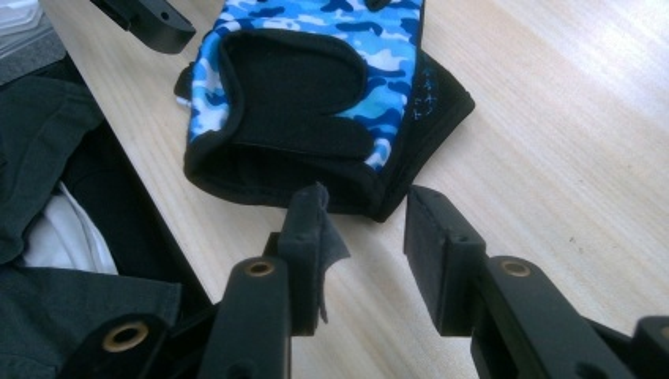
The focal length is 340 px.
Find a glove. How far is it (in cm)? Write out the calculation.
Position in the image: (324, 98)
Edges: (190, 94), (465, 115)
Apparent span = sqrt((465 - 190)**2 + (115 - 94)**2) = 276 px
Real span ~ 10.8 cm
Depth = focal length * real span / apparent span = 340 * 10.8 / 276 = 13.3 cm
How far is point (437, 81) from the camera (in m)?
0.139
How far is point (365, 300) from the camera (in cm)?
12.7
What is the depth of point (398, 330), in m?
0.123
